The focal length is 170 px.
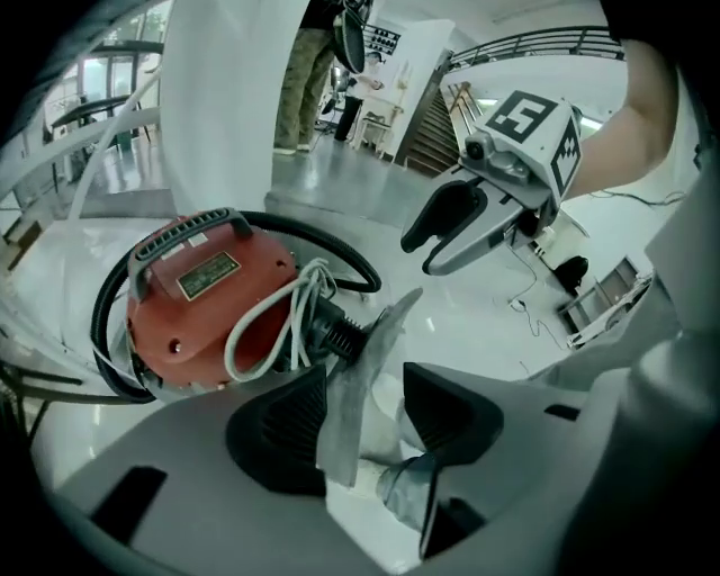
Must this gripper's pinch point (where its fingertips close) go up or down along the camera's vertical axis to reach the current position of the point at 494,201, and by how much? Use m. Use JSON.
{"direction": "up", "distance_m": 0.125}

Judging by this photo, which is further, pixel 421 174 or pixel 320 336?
pixel 421 174

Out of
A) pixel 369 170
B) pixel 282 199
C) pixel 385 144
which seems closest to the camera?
pixel 282 199

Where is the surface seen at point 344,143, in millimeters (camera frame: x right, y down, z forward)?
(-254, -2111, 2084)

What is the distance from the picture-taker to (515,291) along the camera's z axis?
1.219m

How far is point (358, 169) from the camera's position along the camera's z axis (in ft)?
3.663

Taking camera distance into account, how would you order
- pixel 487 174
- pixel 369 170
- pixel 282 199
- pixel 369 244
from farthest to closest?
pixel 369 170 > pixel 369 244 > pixel 282 199 > pixel 487 174

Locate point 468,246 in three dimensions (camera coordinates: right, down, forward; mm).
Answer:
(87, -32, 125)

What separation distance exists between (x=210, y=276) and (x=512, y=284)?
1.753m

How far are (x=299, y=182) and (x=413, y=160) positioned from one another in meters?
2.130

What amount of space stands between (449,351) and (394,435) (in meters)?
0.454

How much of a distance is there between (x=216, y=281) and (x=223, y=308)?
32 millimetres

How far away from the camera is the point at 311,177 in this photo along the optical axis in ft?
2.409

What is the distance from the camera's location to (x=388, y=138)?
5.716ft

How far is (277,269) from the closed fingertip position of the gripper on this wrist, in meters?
0.127

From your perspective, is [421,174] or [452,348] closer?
[452,348]

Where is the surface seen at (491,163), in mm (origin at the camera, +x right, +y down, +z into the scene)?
(113, -107, 109)

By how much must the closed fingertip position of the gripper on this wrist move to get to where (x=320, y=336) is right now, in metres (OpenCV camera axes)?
(-0.055, 0.005, 0.076)

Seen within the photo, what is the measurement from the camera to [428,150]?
2.140 metres

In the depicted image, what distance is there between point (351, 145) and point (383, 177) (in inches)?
54.87

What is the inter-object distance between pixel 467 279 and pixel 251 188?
135.2 cm

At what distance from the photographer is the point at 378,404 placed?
461 mm

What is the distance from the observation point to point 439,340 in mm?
735

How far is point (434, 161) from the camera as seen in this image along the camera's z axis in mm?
2162

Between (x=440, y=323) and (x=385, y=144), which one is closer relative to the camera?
(x=440, y=323)

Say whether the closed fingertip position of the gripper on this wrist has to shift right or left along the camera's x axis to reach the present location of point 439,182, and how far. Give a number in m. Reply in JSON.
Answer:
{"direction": "right", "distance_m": 0.075}

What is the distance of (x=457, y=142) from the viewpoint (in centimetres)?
248.1
